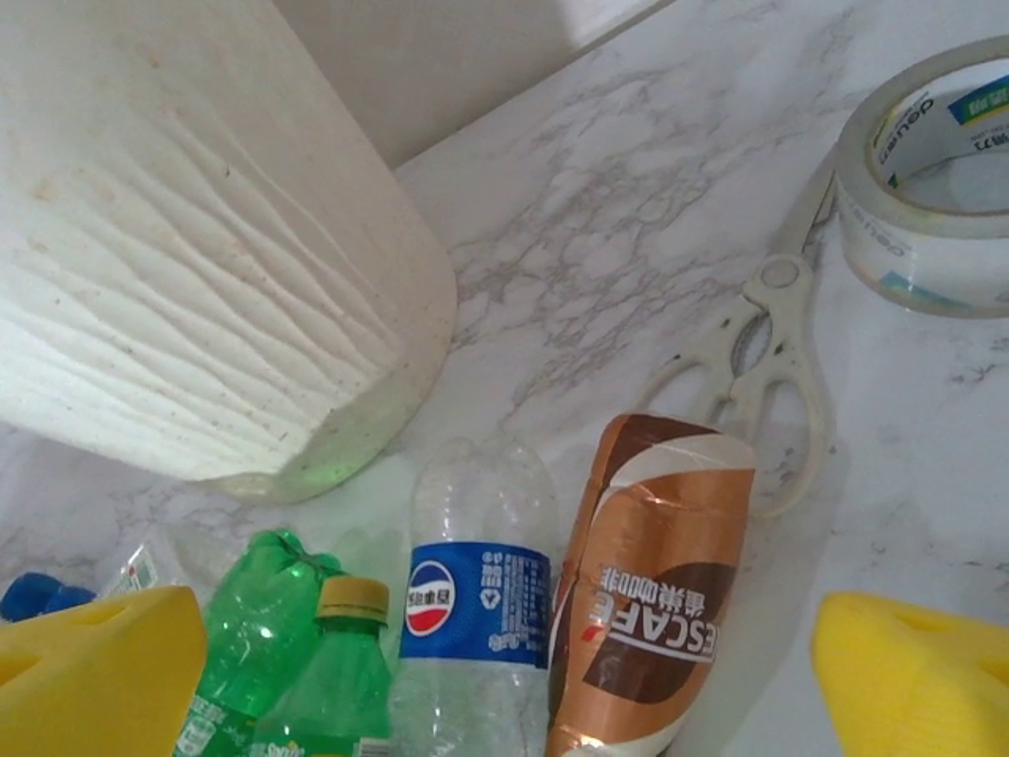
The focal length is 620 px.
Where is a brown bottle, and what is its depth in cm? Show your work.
Pixel: (655, 584)
Edge pixels: (563, 575), (722, 615)
Apparent size = sqrt((722 - 563)^2 + (615 - 575)^2) = 164 px
Real size ≈ 5.3 cm
Distance from the camera = focal length * real size / apparent size = 620 * 5.3 / 164 = 20.0 cm
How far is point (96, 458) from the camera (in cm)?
49.5
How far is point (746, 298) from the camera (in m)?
0.29
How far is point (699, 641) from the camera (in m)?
0.19
